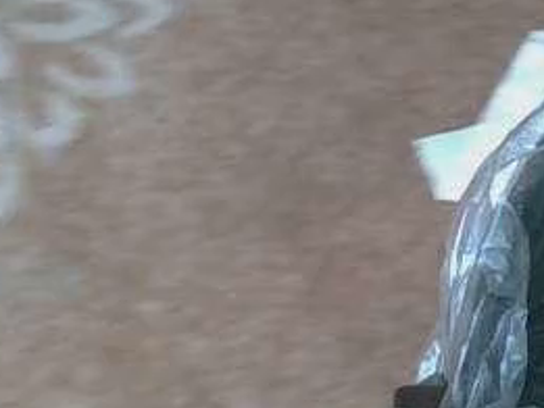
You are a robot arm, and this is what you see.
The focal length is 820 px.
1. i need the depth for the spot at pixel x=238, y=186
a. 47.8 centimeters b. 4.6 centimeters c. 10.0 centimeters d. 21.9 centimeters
a. 47.8 centimeters
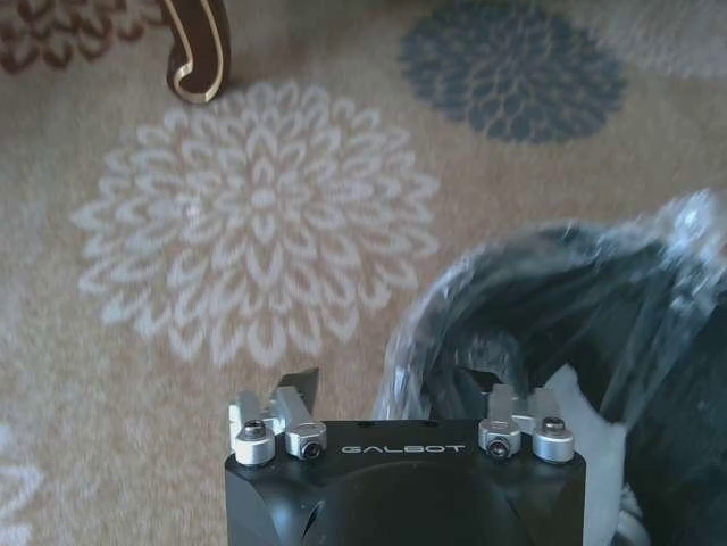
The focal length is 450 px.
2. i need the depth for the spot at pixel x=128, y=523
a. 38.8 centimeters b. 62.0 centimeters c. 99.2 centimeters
a. 38.8 centimeters
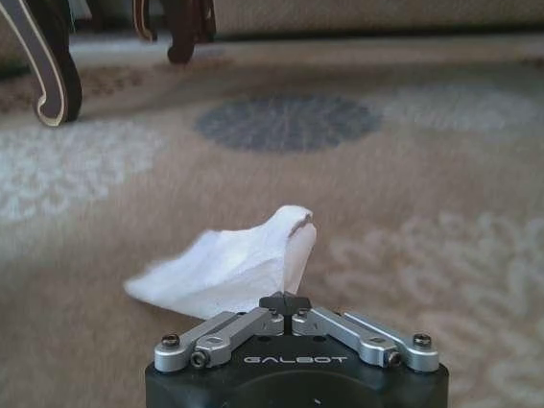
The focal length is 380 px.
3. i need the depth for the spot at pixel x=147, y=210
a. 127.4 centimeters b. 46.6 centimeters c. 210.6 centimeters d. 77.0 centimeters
b. 46.6 centimeters
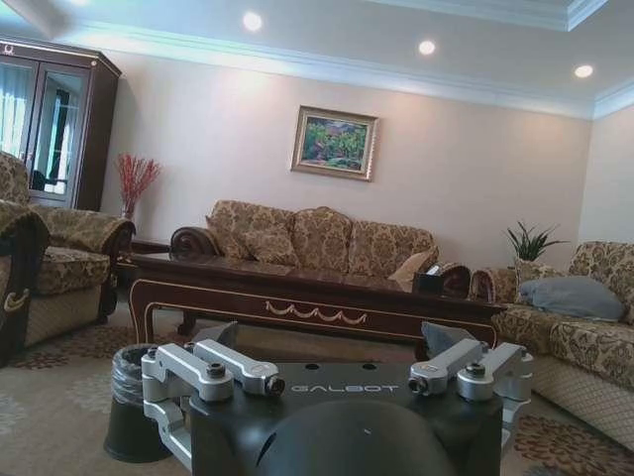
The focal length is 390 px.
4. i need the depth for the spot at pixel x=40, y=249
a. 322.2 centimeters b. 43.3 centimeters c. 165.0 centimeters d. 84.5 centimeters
c. 165.0 centimeters
